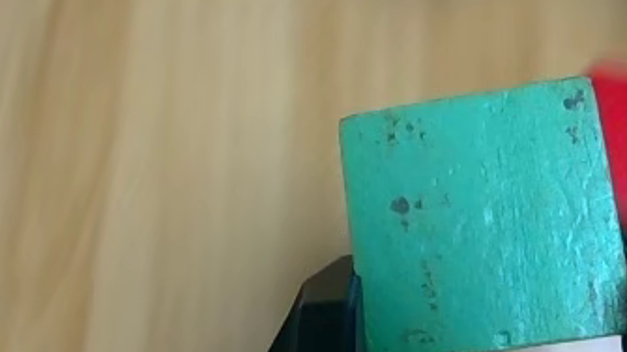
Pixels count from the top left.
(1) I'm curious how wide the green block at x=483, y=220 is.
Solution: Roughly 42 mm.
